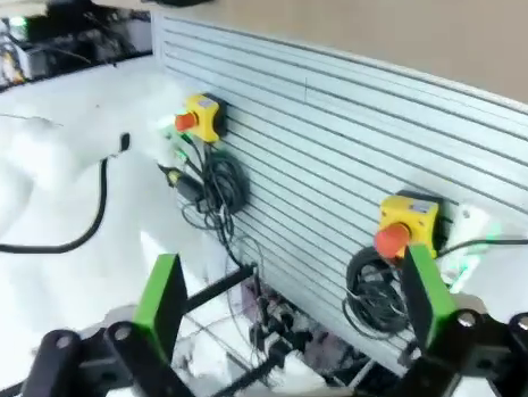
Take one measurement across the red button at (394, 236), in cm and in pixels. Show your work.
Real span: about 4.9 cm
Edges: (378, 253), (405, 226)
Apparent span = sqrt((405 - 378)^2 + (253 - 226)^2) = 38 px
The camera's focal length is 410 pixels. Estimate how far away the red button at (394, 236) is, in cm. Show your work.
Depth = focal length * real span / apparent span = 410 * 4.9 / 38 = 52.9 cm
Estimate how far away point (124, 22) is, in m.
2.91
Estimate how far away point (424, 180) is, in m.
0.55
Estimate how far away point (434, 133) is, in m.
0.52
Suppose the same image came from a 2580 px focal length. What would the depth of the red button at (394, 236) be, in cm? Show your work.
Depth = focal length * real span / apparent span = 2580 * 4.9 / 38 = 332.7 cm
